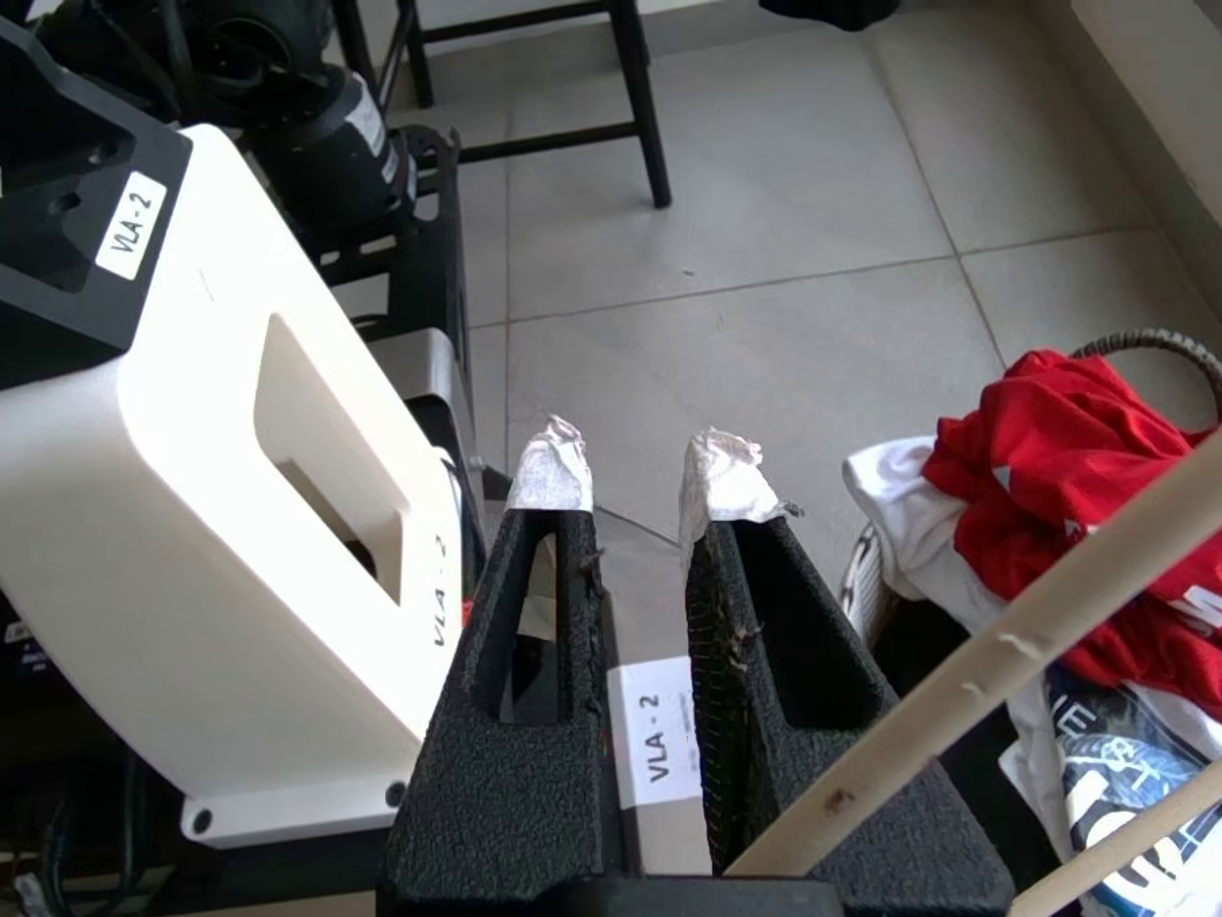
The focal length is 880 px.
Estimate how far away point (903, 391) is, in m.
1.059
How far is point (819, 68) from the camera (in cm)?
145.8
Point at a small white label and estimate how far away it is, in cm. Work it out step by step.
Location: (650, 685)
Opposite edges: (645, 663), (663, 803)
Apparent size = sqrt((663 - 645)^2 + (803 - 663)^2) = 141 px
Real size: about 9.9 cm
Distance = focal length * real size / apparent size = 880 * 9.9 / 141 = 61.8 cm
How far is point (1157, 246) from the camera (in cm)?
109.0
